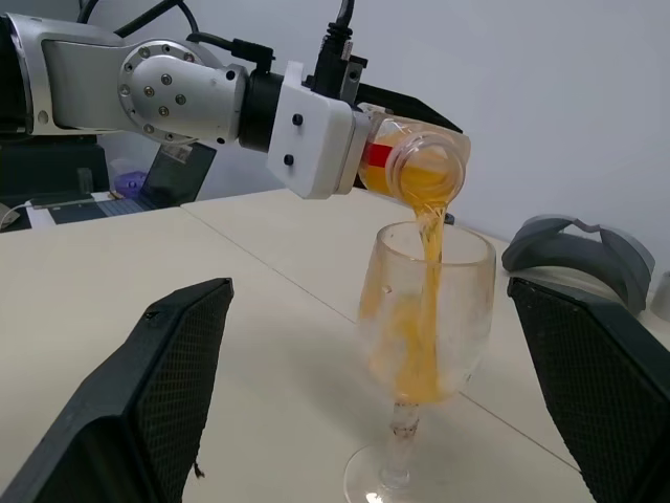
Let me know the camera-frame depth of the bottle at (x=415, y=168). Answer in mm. About 193 millimeters.
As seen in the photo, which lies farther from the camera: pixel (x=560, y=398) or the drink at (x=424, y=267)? The drink at (x=424, y=267).
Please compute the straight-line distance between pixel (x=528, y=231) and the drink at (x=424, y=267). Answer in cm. About 41.5 centimeters.
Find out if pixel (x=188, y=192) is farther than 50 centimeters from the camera Yes.
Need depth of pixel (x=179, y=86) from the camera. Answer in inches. About 8.1 inches.
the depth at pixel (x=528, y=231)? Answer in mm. About 548 millimeters.
